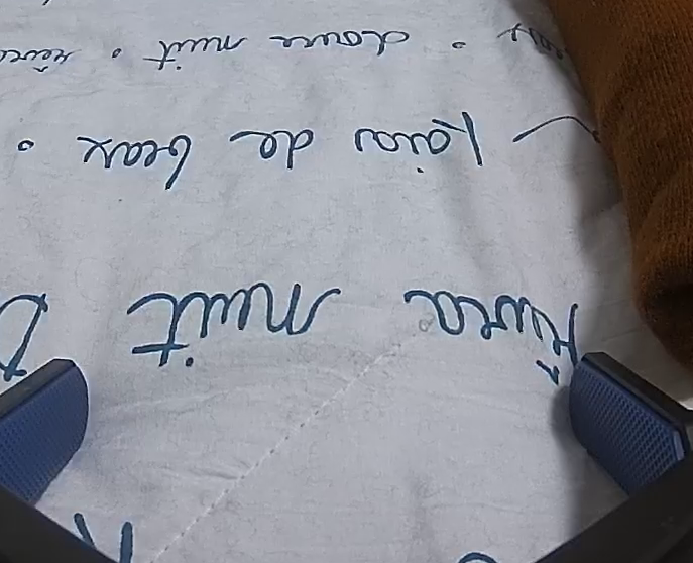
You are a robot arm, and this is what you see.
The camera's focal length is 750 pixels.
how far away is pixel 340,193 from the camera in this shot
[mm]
192 millimeters
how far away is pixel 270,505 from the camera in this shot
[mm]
126 millimeters
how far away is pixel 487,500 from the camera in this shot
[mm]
126 millimeters
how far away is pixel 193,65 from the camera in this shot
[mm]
248 millimeters
